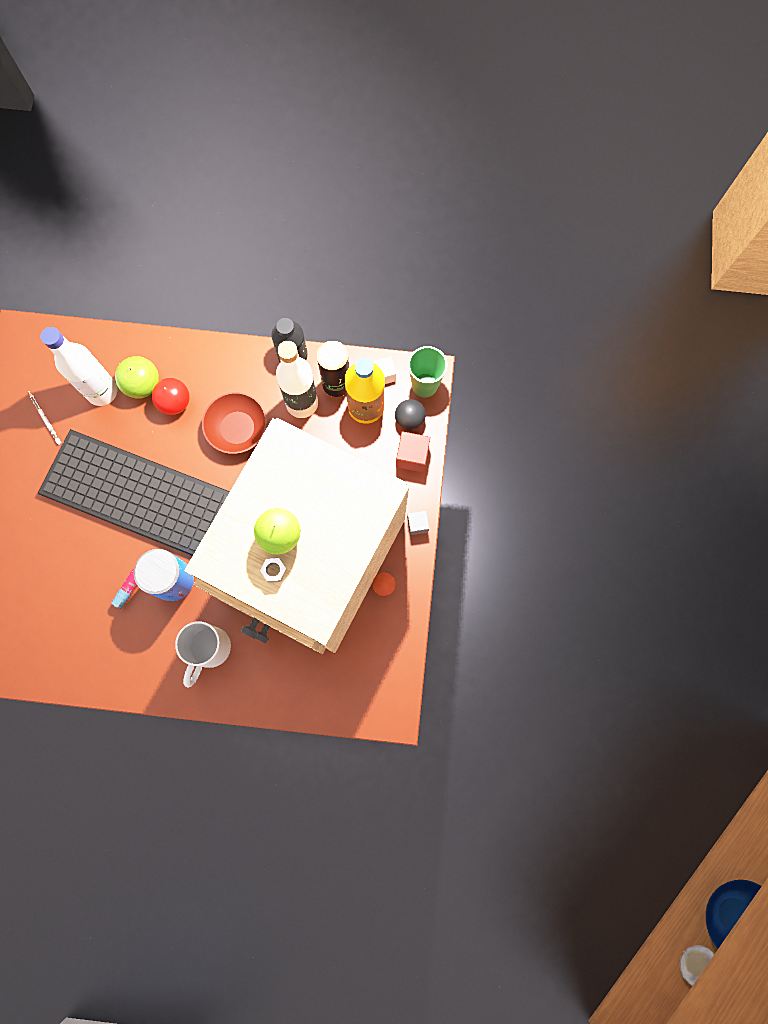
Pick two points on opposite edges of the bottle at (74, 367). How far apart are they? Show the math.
Physical size ≈ 5.8 cm
Edge pixels: (65, 377), (90, 353)
Size in the image = √((90 - 65)² + (377 - 353)²) = 35 px
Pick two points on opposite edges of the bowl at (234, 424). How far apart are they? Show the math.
Physical size ≈ 11.2 cm
Edge pixels: (234, 392), (234, 453)
Size in the image = 453 - 392 = 61 px
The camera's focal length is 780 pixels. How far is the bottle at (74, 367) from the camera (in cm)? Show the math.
Depth = focal length · physical size / size in the image = 780 · 5.8 / 35 = 129.3 cm
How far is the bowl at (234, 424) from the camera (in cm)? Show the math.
Depth = focal length · physical size / size in the image = 780 · 11.2 / 61 = 143.2 cm
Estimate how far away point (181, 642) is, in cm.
128.2
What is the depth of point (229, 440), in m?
1.432
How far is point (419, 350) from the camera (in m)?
1.377
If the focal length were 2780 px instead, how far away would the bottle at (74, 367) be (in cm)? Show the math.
Depth = focal length · physical size / size in the image = 2780 · 5.8 / 35 = 460.7 cm
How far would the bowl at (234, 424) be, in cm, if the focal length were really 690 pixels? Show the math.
Depth = focal length · physical size / size in the image = 690 · 11.2 / 61 = 126.7 cm
